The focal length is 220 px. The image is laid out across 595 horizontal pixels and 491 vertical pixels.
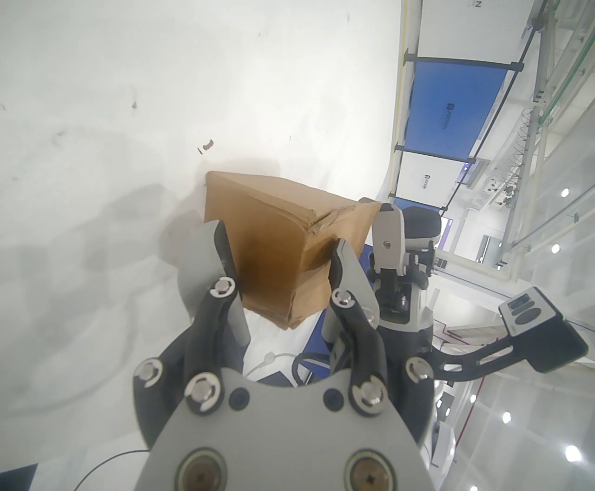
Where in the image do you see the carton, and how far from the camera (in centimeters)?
(260, 201), 10.7 centimeters

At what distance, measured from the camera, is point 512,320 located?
15.5 centimetres

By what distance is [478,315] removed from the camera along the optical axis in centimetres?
637.1

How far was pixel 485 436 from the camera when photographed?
4.863 metres

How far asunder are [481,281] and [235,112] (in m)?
7.833

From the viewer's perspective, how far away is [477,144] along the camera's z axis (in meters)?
2.975

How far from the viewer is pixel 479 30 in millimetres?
1876

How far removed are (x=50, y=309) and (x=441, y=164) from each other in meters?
4.599

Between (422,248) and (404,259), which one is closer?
(404,259)

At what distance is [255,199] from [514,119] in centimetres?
668.5

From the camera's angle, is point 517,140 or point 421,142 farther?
point 517,140

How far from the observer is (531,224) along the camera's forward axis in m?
5.322

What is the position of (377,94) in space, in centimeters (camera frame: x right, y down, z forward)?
(14.5, -24.7, 35.4)

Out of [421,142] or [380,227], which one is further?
[421,142]

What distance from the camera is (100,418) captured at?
0.133 meters

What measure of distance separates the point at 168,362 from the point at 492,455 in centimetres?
795.8

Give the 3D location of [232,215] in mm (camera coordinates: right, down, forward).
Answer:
(-30, -16, 119)

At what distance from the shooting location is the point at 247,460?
0.051m
